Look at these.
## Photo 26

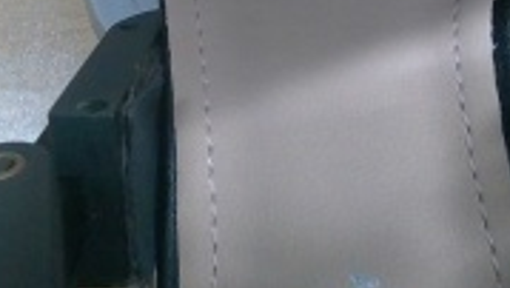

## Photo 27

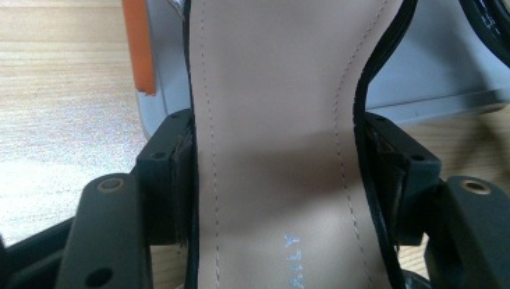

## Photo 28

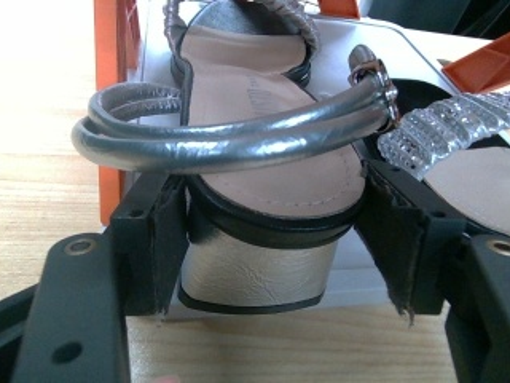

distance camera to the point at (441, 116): 15 centimeters
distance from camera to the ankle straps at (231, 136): 7 centimeters
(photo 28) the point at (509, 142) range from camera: 20 centimeters
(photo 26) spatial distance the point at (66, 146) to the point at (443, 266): 5 centimeters
